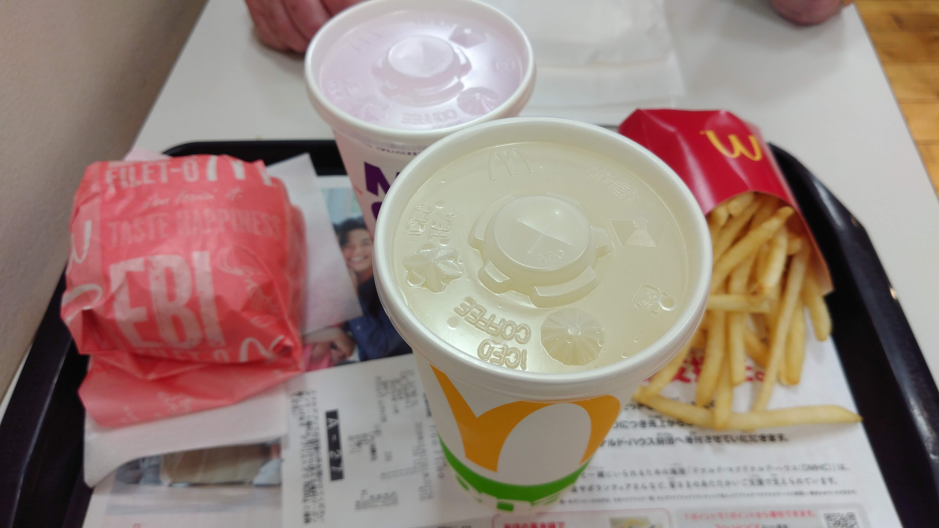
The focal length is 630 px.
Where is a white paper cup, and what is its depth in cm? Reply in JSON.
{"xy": [515, 402], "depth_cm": 17.4}
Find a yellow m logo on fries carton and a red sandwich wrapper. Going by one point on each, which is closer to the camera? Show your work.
Yellow m logo on fries carton: pixel (735, 145), depth ≈ 28.8 cm
Red sandwich wrapper: pixel (183, 285), depth ≈ 24.8 cm
Compare the depths: 24.8 < 28.8
Closer: red sandwich wrapper
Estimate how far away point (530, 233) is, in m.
0.180
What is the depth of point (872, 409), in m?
0.265
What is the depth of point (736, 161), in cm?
28.1
